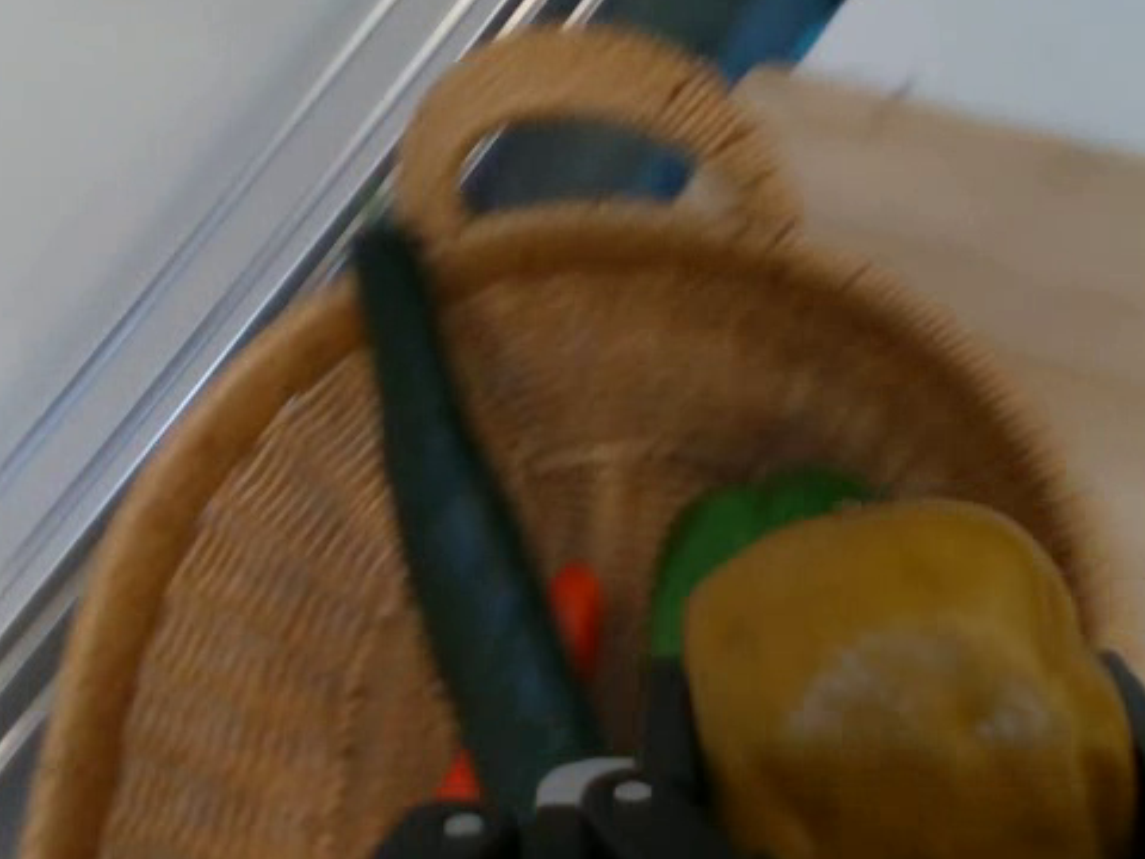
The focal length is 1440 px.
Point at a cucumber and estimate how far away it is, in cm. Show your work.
Position in the image: (471, 557)
Edges: (398, 538), (506, 499)
Apparent size = √((506 − 398)² + (538 − 499)²) = 115 px
Real size ≈ 3.1 cm
Distance = focal length × real size / apparent size = 1440 × 3.1 / 115 = 38.8 cm
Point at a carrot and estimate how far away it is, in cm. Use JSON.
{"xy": [580, 612], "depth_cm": 40.1}
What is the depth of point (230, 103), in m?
0.521
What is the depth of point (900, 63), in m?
0.487
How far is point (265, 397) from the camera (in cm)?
41.1
